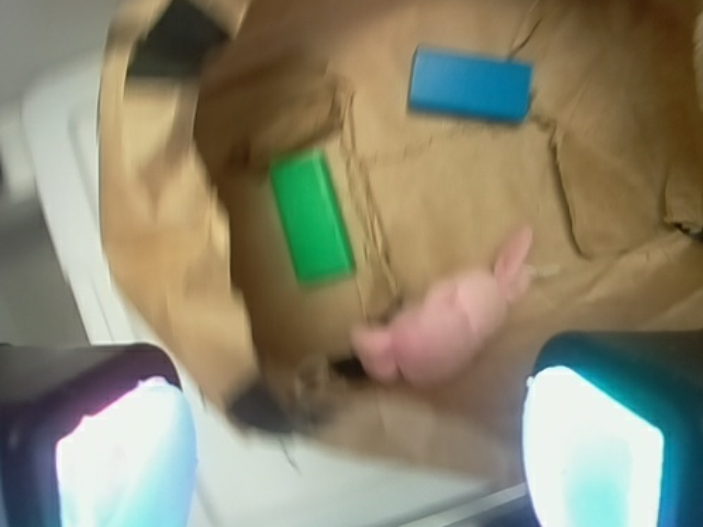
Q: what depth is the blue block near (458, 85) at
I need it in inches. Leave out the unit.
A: 9.6
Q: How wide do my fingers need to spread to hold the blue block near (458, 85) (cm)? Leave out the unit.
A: 3.2
